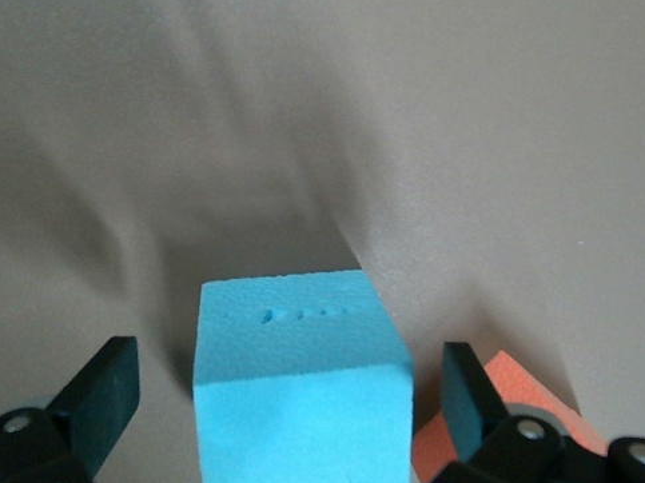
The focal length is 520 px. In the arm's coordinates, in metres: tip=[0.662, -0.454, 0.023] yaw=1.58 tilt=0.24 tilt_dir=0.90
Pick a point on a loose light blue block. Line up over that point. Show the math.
Loose light blue block: at (299, 375)
Going straight down, the gripper lands at: (290, 367)
Gap right in the picture ~ -0.001 m
Gap up in the picture ~ 0.017 m
Picture right, in the arm's axes = (cos(yaw), sin(yaw)) = (cos(1.58), sin(1.58)) = (-0.009, 1.000)
Picture up, in the arm's axes = (-sin(yaw), cos(yaw)) = (-1.000, -0.009)
Move = gap right * picture right + gap up * picture up = -0.001 * (-0.009, 1.000) + 0.017 * (-1.000, -0.009) = (-0.017, -0.001) m
New position = tip + move = (0.662, -0.454) + (-0.017, -0.001) = (0.645, -0.455) m
Distance to move = sqrt((-0.017)**2 + (-0.001)**2) = 0.017 m
Lined up before the move (within 0.02 m)? 0.017 < 0.02, so yes
